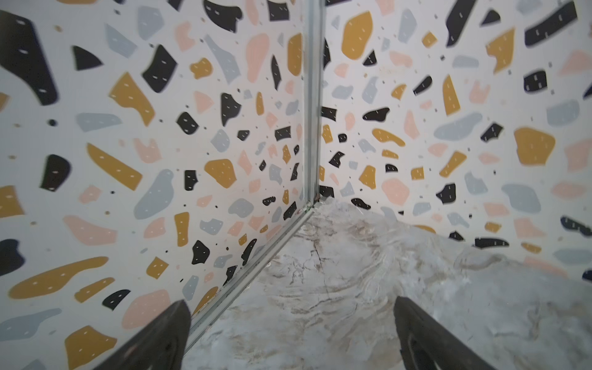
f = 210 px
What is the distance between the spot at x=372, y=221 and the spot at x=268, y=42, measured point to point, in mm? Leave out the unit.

383

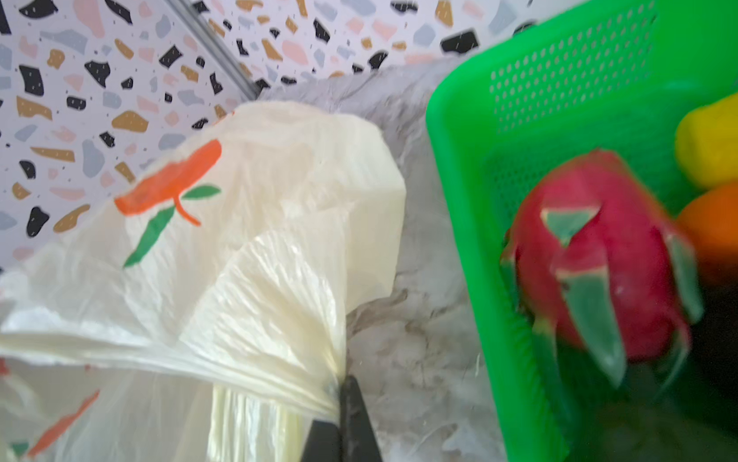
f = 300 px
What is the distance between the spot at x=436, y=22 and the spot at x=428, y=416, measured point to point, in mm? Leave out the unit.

494

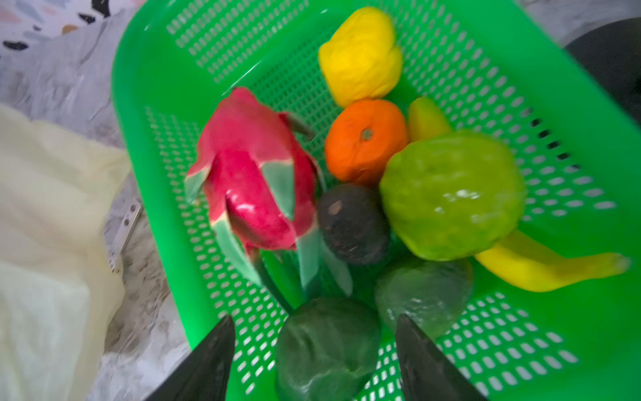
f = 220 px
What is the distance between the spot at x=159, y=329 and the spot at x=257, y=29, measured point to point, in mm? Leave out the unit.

355

